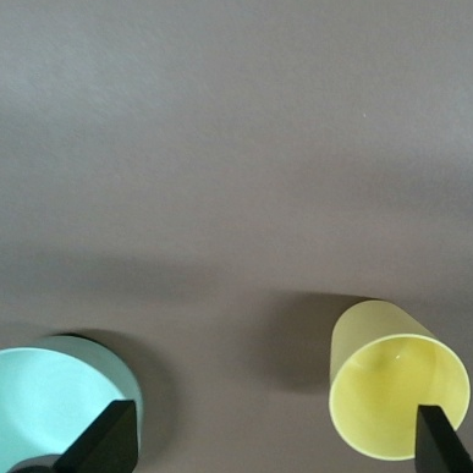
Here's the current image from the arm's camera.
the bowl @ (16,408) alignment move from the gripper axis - left: 0.194 meters, then down: 0.063 meters
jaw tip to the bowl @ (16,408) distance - 0.260 meters
